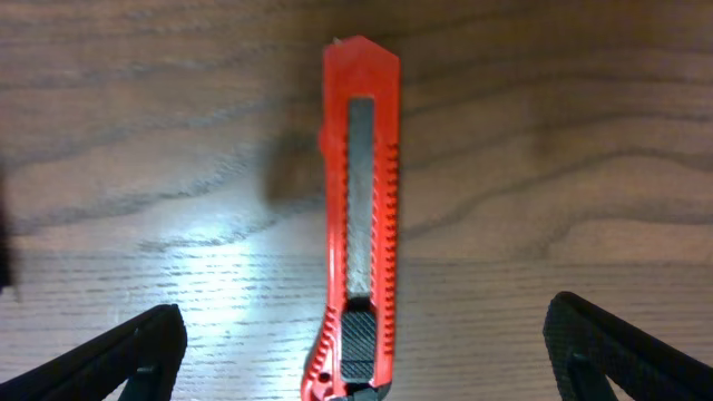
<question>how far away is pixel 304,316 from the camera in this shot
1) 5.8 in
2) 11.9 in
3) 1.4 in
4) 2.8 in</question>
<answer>1</answer>
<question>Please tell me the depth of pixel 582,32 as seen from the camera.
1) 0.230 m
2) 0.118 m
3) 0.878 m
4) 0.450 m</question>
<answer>2</answer>
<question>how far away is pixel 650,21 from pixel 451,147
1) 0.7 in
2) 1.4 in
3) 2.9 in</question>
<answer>3</answer>
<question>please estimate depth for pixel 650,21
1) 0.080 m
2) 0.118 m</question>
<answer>2</answer>
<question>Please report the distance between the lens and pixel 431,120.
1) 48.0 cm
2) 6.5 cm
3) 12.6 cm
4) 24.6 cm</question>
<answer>3</answer>
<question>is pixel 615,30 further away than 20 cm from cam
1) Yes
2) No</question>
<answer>2</answer>
